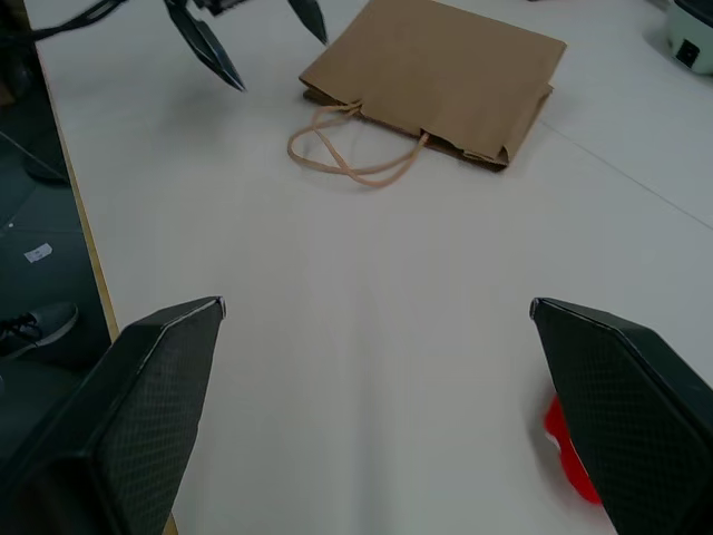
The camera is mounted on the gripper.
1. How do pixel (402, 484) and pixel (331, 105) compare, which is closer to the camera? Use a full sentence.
Between pixel (402, 484) and pixel (331, 105), the lens is nearest to pixel (402, 484).
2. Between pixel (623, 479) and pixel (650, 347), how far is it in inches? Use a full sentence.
Pixel (623, 479) lies at a distance from pixel (650, 347) of about 0.8 in.
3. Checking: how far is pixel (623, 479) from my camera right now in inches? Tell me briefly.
The range from the camera to pixel (623, 479) is 2.7 in.
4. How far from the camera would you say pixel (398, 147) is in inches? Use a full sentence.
In this image, the depth of pixel (398, 147) is roughly 14.2 in.
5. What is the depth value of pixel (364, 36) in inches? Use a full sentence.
The distance between the camera and pixel (364, 36) comes out to 15.8 in.
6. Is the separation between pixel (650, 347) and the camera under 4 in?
Yes.
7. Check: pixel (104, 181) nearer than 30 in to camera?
Yes.
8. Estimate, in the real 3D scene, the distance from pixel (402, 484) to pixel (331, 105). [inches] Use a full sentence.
In the real scene, pixel (402, 484) and pixel (331, 105) are separated by 11.7 in, point to point.
